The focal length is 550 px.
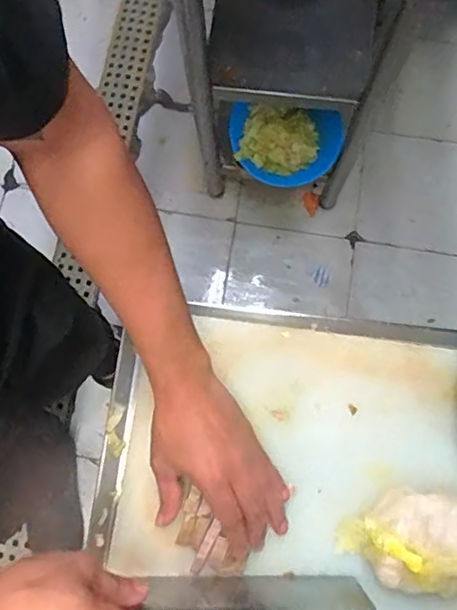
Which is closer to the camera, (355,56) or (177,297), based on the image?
(177,297)

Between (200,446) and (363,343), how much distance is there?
19.2 centimetres

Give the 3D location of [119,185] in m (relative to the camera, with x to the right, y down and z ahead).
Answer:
(-0.077, -0.087, 0.389)

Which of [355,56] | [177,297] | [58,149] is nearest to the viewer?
[58,149]

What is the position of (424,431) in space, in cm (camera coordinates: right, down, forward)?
(17.8, 11.1, 52.1)

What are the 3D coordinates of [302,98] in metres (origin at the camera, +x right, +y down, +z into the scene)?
(0.118, -0.333, 0.846)

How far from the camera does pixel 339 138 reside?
1052 millimetres

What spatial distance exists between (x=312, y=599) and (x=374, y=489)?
10.3cm

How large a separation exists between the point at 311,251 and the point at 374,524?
0.908m

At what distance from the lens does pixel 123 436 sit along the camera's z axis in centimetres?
56.4

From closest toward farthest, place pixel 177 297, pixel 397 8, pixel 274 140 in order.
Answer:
pixel 177 297 < pixel 397 8 < pixel 274 140

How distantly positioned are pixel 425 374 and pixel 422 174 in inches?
38.72

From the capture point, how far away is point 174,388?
0.467m

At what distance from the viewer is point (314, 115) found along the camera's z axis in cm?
103.6

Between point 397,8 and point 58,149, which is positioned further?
point 397,8

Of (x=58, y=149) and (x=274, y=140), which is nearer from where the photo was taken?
(x=58, y=149)

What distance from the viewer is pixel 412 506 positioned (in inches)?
19.64

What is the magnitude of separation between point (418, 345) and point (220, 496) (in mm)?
236

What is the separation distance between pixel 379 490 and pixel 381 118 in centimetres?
114.1

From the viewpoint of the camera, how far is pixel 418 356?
1.762 feet

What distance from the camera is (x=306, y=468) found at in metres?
0.526

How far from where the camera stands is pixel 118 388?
561mm

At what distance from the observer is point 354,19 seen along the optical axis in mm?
806
